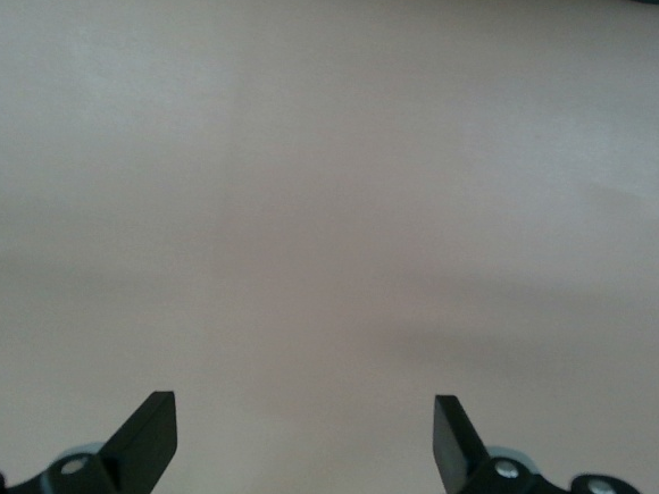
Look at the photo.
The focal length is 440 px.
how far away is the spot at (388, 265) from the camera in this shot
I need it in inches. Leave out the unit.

23.1

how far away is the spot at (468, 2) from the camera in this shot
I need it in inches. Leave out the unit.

20.7

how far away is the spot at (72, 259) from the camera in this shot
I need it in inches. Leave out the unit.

22.9

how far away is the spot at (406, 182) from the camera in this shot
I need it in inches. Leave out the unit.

22.3

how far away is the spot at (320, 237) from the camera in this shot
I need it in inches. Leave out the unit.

22.7

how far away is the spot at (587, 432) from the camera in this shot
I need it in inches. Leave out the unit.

25.1

